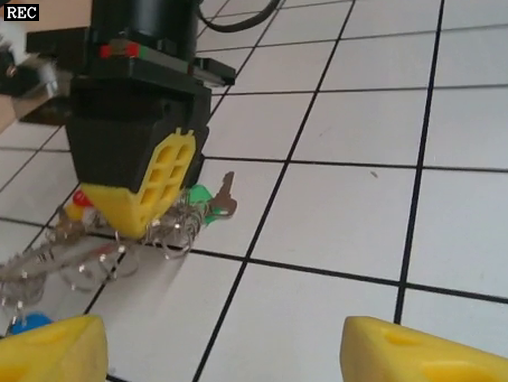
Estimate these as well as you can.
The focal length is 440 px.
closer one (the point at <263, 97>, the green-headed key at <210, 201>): green-headed key at <210, 201>
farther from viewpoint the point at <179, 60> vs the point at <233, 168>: point at <233, 168>
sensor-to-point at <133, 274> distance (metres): 0.32
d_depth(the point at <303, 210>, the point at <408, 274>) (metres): 0.06
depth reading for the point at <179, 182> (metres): 0.25
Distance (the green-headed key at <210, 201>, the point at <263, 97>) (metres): 0.14
